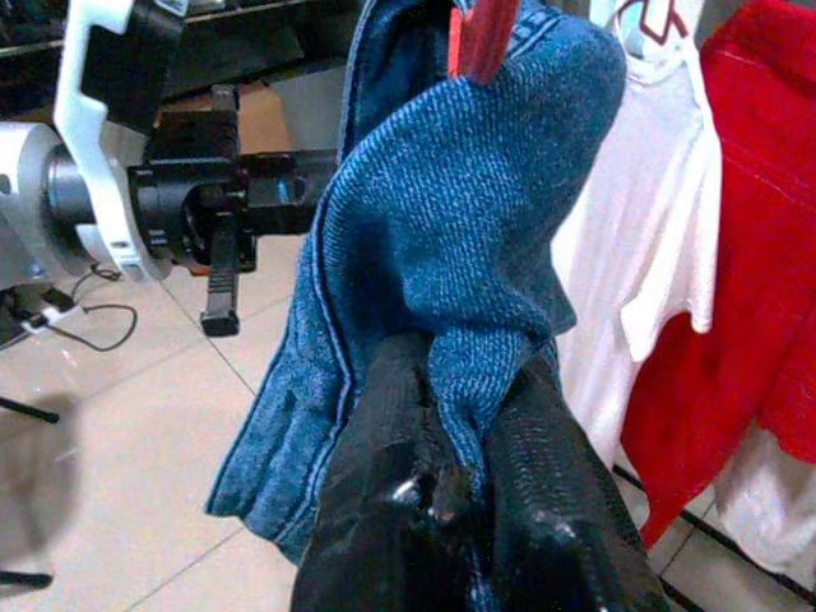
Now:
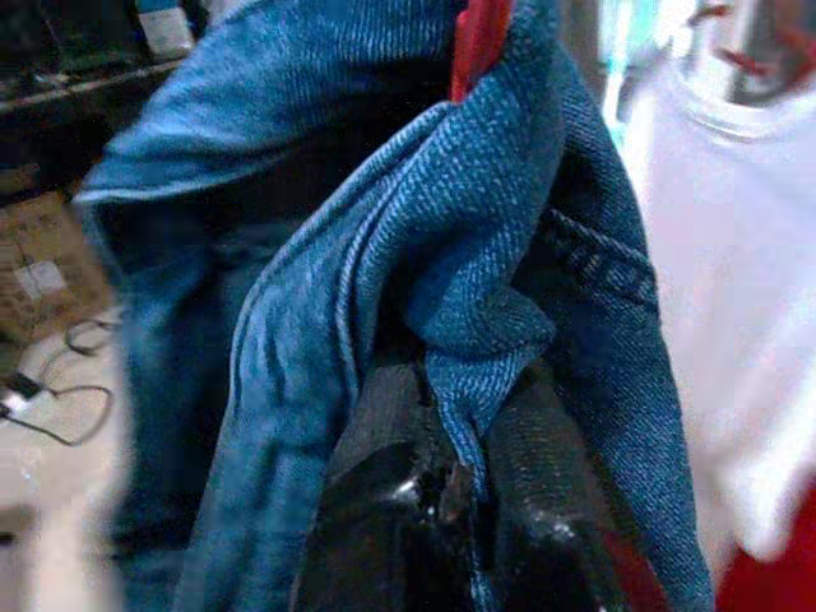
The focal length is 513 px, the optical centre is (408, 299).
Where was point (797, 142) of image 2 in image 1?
[671, 84]
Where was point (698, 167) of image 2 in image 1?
[625, 108]
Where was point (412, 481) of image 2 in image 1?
on the gripper
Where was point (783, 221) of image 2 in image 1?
[663, 137]
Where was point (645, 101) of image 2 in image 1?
hidden
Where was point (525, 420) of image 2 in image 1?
on the gripper
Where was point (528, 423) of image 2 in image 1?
on the gripper
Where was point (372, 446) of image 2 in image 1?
on the gripper
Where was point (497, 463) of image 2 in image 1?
on the gripper
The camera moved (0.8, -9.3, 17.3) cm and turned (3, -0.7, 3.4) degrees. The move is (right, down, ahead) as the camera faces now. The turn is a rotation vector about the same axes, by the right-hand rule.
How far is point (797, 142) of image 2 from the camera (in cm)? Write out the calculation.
Match in image 1: (671, 84)
Lens distortion: small
Without the rotation = (671, 84) rotated by (-3, 0.7, -3.4) degrees = (661, 99)
Shift in x = 661 - 797 = -136 px
Pixels from centre = 661 - 408 = 253 px
Depth = (focal length · move right - pixels from centre · move ahead) / shift = (513 · 0.8 - 253 · 17.3) / (-136) = (410.4 - 4376.9) / (-136) = -3966.5 / (-136) = 29.2 cm
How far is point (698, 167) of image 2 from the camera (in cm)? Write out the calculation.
Match in image 1: (625, 108)
Lens distortion: small
Without the rotation = (625, 108) rotated by (-3, 0.7, -3.4) degrees = (618, 125)
Shift in x = 618 - 698 = -80 px
Pixels from centre = 618 - 408 = 210 px
Depth = (focal length · move right - pixels from centre · move ahead) / shift = (513 · 0.8 - 210 · 17.3) / (-80) = (410.4 - 3633) / (-80) = -3222.6 / (-80) = 40.3 cm
